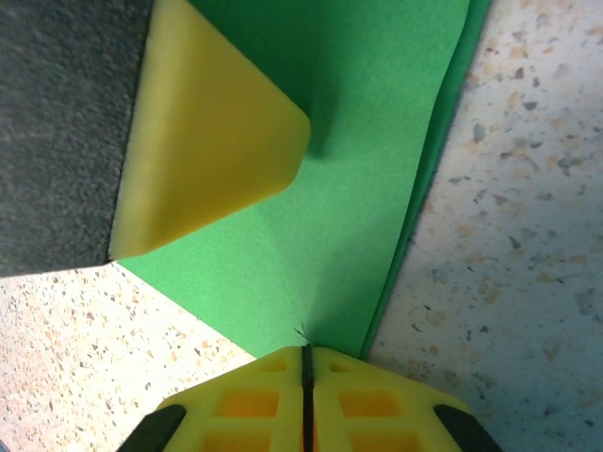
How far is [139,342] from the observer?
0.136 metres

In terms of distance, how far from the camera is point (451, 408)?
6.1 centimetres

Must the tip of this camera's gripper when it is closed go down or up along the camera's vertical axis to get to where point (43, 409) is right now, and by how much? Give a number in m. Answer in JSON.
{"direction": "down", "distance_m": 0.060}

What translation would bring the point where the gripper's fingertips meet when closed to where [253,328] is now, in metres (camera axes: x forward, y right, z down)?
(0.009, -0.015, -0.007)

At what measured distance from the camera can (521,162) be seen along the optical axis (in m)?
0.064

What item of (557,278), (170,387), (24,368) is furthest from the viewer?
(24,368)

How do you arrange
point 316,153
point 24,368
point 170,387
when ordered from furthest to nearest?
point 24,368, point 170,387, point 316,153

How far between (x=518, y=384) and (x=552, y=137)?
4.5 cm

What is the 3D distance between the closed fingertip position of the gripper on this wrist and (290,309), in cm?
1.5

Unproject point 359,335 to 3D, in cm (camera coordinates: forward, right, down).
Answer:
(8.5, 1.3, 2.4)

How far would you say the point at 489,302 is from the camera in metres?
0.070

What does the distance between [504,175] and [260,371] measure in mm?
60

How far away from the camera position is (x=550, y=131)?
6.1 cm

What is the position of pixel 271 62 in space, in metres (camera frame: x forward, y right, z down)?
(0.087, -0.007, -0.040)

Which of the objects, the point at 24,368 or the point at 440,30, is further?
the point at 24,368

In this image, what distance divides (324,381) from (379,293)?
22 mm

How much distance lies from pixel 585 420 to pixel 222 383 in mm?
65

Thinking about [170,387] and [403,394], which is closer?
[403,394]

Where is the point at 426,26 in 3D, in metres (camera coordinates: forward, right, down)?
(0.068, 0.023, -0.038)

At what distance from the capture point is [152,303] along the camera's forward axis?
0.128m

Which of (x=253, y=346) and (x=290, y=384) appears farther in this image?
(x=253, y=346)

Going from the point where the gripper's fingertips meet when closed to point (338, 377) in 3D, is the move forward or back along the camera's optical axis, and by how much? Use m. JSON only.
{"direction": "back", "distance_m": 0.020}

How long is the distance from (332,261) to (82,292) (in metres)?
0.122

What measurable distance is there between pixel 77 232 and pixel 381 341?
2.52 inches

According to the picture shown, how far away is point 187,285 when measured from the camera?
115mm

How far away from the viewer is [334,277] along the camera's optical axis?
86mm

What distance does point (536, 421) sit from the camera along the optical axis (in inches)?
2.69
